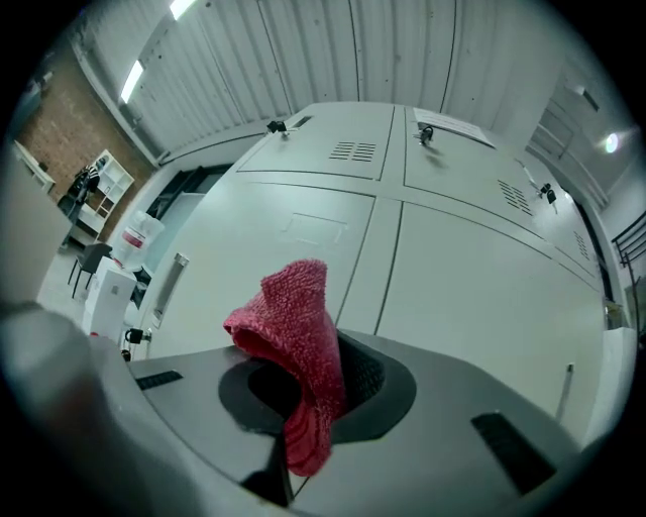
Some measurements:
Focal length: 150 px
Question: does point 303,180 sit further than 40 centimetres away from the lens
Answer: no

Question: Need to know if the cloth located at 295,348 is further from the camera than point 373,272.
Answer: no

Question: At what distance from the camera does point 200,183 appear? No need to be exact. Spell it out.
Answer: two hundred centimetres

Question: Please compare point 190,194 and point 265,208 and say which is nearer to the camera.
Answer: point 265,208

